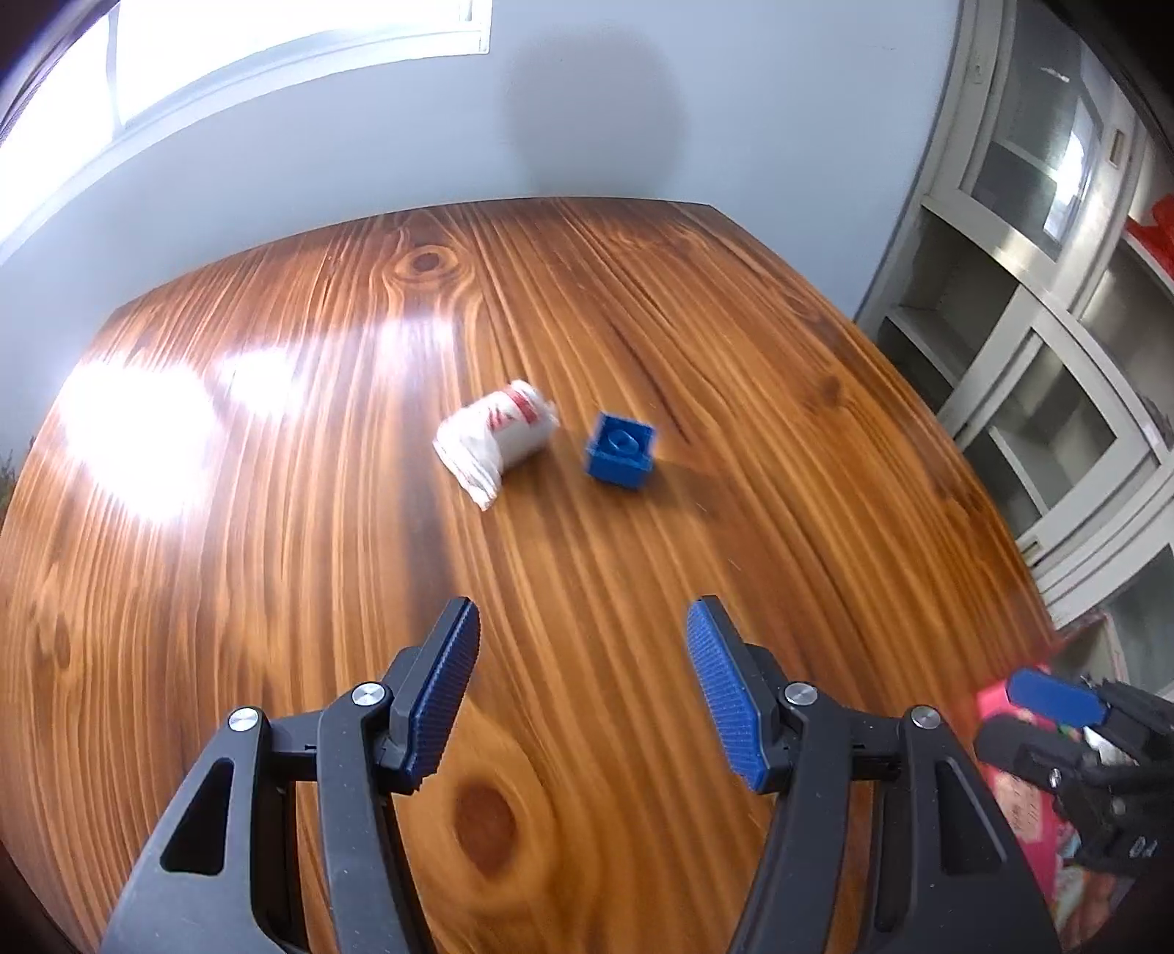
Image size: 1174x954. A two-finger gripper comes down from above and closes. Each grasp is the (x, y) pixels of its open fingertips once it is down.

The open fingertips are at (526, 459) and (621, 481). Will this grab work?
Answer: No

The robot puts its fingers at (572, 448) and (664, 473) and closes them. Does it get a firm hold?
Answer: Yes

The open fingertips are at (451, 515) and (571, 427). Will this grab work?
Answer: Yes

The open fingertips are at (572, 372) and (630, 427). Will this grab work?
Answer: No

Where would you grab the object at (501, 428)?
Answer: [[452, 506], [569, 432]]

